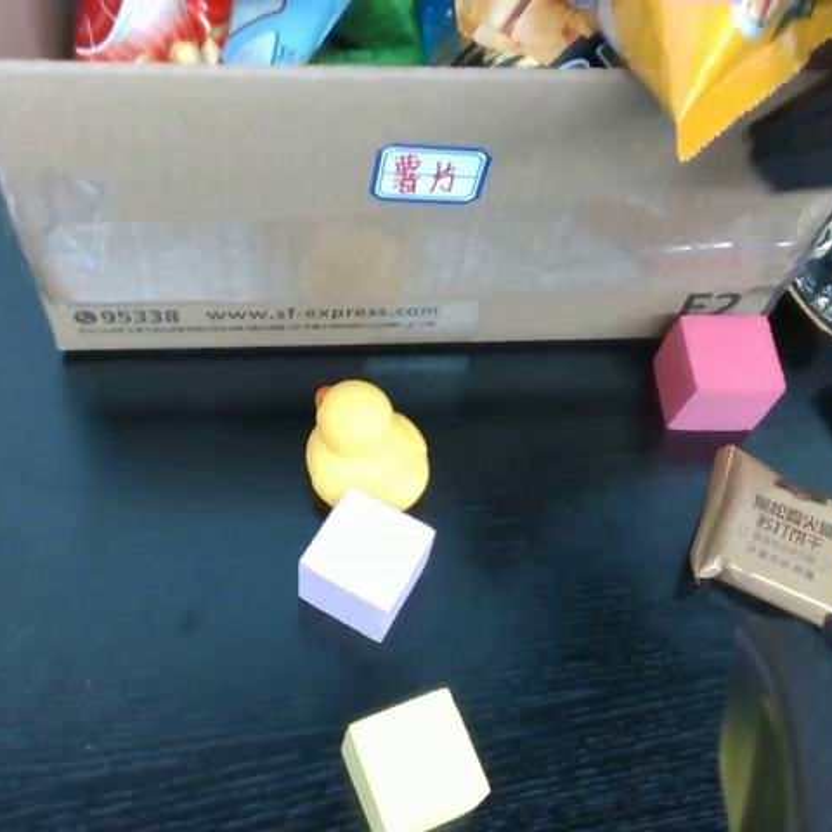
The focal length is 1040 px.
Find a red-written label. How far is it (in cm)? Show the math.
Location: (432, 172)
Edge pixels: (373, 172), (486, 176)
Size in the image = √((486 − 373)² + (176 − 172)²) = 113 px
Actual size ≈ 4.0 cm
Distance = focal length × actual size ÷ size in the image = 1040 × 4.0 ÷ 113 = 36.8 cm
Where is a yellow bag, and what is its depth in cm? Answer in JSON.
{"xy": [720, 61], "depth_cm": 29.3}
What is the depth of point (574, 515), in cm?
43.3
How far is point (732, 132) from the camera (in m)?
0.361
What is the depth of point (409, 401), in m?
0.454
